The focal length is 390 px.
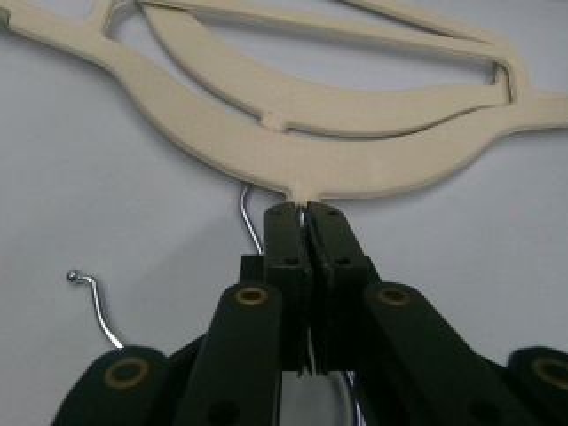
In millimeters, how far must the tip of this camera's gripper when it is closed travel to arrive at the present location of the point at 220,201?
27

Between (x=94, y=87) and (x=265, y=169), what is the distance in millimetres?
57

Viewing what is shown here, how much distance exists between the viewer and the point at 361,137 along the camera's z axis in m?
0.12

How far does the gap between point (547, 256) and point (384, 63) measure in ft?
0.28

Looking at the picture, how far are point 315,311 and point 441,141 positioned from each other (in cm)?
6.8

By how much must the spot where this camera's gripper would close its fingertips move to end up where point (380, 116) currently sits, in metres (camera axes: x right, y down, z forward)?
(0.026, -0.036, 0.003)

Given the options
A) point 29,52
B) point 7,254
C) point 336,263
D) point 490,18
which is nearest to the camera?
point 336,263

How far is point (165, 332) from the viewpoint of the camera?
0.10 meters

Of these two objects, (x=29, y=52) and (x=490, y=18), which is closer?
(x=29, y=52)

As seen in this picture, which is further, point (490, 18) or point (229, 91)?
point (490, 18)

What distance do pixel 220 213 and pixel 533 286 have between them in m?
0.10

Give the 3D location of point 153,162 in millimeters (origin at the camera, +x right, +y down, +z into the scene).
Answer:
(-35, -13, 100)

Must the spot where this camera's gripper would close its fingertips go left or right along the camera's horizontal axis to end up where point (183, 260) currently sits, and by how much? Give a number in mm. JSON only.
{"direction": "left", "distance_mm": 31}

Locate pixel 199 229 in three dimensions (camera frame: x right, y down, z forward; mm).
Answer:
(-24, 5, 107)

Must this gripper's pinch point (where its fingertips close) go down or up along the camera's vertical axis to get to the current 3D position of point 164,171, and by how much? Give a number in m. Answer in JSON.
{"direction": "up", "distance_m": 0.018}

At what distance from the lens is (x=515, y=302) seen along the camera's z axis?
11.7cm

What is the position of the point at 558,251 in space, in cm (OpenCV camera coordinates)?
(8.6, 1.2, 12.5)

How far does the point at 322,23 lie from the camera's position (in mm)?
141

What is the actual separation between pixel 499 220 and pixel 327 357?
0.08 m

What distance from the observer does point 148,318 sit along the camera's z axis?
0.324 ft

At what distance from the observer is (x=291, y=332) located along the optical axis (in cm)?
7.6

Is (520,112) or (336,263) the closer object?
(336,263)

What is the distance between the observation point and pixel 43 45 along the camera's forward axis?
12.2 centimetres

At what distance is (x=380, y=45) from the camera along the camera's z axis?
148mm

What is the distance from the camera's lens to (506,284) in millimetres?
118

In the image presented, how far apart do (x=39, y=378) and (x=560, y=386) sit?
0.344ft

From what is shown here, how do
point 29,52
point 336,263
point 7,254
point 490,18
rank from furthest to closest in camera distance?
point 490,18 → point 29,52 → point 7,254 → point 336,263
